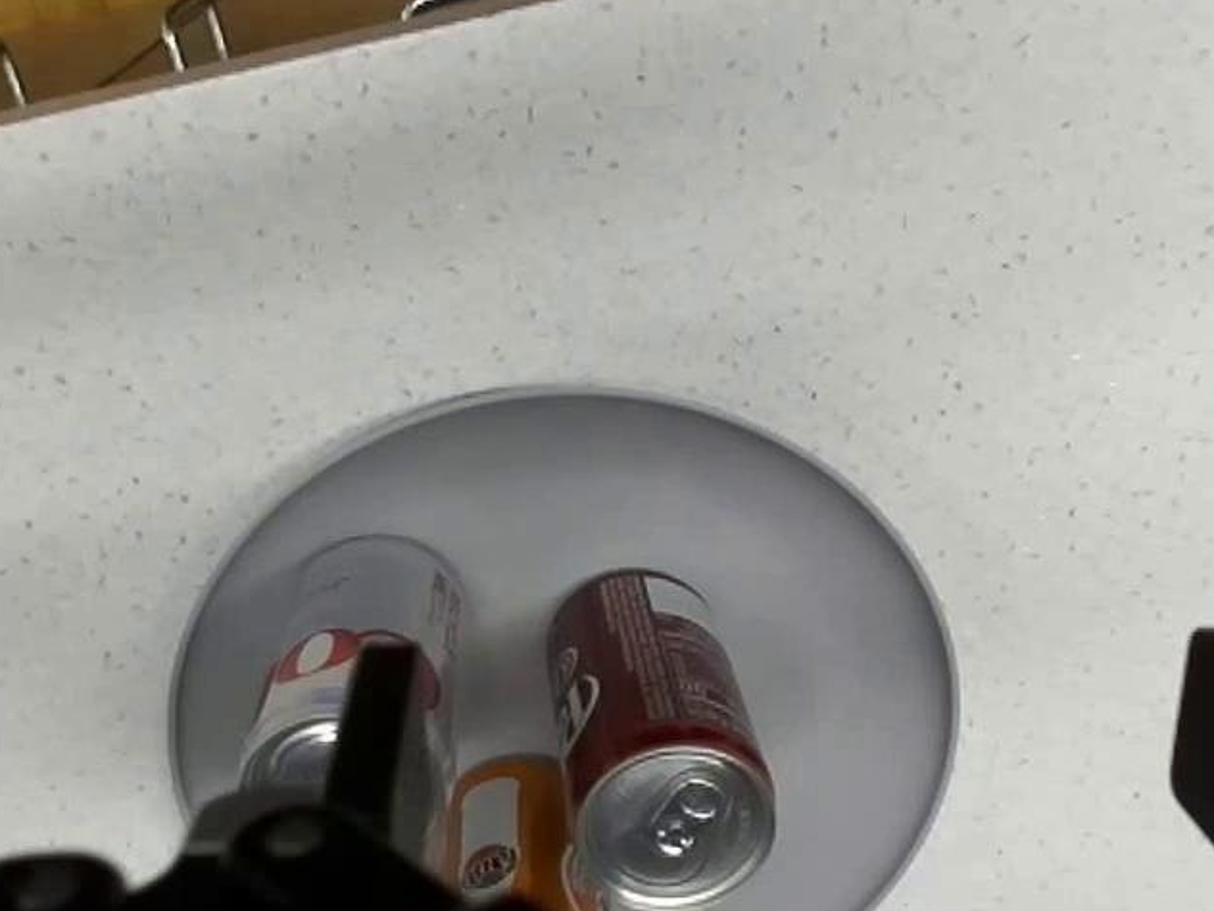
From the camera's view, compared with the silver can at column 373, row 598, is the red can at column 654, row 685 right or left?
(1) left
(2) right
2

Is the width of the red can at column 654, row 685 over 1 inch?
(1) Yes
(2) No
1

Hey, in this wrist-cam shot, is the orange can at column 511, row 829 down or up from the red can at column 654, row 685?
(1) down
(2) up
1

Does the orange can at column 511, row 829 need to move down or up in the image so that it reaches the silver can at column 373, row 598?
(1) down
(2) up
2

